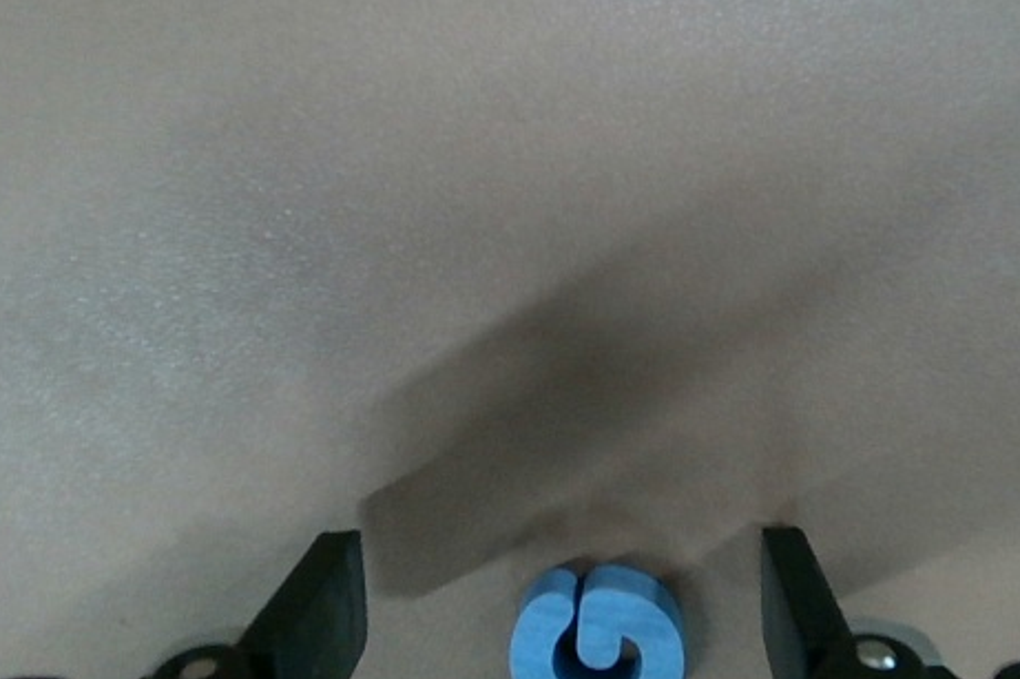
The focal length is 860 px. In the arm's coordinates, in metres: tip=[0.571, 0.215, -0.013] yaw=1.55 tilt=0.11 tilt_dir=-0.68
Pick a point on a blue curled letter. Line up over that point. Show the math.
Blue curled letter: pixel (598, 642)
Going straight down, the gripper lands at: (561, 558)
Error right in the image ≈ 0.008 m
Error up in the image ≈ -0.007 m
Image right, in the arm's axes = (cos(yaw), sin(yaw)) = (cos(1.55), sin(1.55)) = (0.021, 1.000)
Image up, in the arm's axes = (-sin(yaw), cos(yaw)) = (-1.000, 0.021)
Move = error right × image right + error up × image up = 0.008 × (0.021, 1.000) + (-0.007) × (-1.000, 0.021) = (0.007, 0.008) m
Goal = tip + move = (0.571, 0.215) + (0.007, 0.008) = (0.578, 0.223) m
Distance to move = √(0.007² + 0.008²) = 0.011 m
Lined up already (within 0.02 m)? 0.011 < 0.02, so yes
